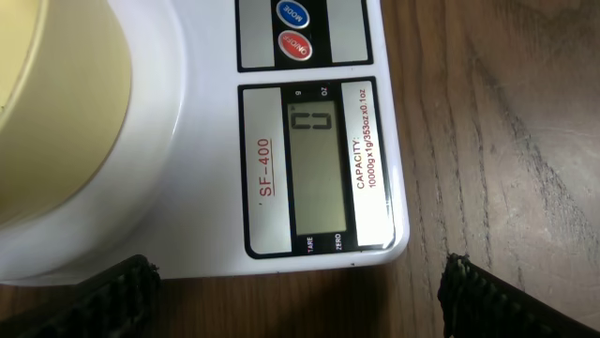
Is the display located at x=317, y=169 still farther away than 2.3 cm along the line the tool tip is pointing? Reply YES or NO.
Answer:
YES
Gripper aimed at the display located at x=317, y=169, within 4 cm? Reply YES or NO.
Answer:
YES
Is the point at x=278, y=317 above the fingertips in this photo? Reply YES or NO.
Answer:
NO
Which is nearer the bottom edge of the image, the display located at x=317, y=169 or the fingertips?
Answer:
the fingertips
